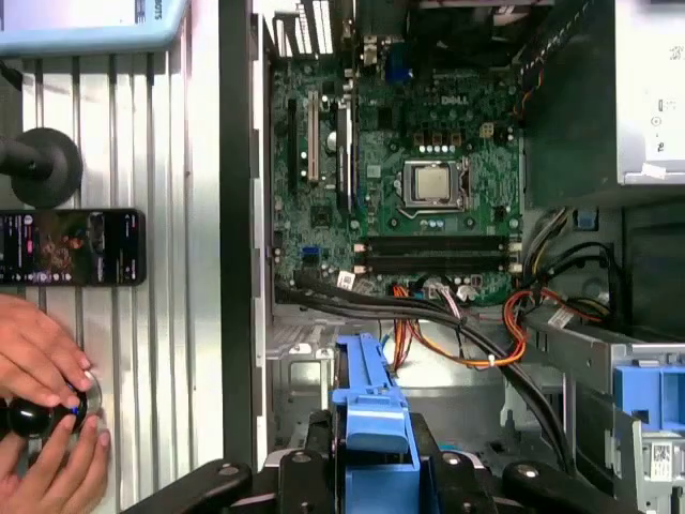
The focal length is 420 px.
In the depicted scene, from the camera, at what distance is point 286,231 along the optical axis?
41.9cm

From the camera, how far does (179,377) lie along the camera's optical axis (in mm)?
442

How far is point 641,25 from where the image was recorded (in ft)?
0.900

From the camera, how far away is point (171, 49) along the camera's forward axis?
1.436 feet

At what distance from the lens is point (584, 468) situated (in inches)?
12.01

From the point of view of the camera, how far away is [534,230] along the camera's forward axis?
426mm

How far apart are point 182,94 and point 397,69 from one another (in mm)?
223

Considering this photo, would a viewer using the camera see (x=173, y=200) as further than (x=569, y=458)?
Yes

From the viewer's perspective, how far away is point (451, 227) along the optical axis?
0.417 meters

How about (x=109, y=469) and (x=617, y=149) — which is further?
(x=109, y=469)

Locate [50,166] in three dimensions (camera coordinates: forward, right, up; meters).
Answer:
(0.429, -0.300, 0.098)

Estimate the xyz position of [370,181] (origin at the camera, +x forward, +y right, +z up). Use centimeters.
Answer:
(41.7, 2.8, 8.0)

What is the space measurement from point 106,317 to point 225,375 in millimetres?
253

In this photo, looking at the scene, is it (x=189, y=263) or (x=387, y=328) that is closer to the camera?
(x=387, y=328)

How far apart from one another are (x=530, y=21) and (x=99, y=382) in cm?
51.5

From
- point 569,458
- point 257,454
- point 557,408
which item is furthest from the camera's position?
point 557,408

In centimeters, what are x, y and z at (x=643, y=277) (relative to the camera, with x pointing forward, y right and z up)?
(39.2, 28.1, -1.4)

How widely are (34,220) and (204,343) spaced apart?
0.216 m

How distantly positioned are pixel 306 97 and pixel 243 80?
16.3cm

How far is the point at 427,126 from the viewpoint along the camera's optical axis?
0.417 metres

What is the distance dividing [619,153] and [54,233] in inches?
19.88

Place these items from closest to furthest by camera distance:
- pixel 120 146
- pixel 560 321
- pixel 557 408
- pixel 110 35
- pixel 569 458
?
pixel 569 458
pixel 557 408
pixel 560 321
pixel 110 35
pixel 120 146

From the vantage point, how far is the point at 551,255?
420 mm
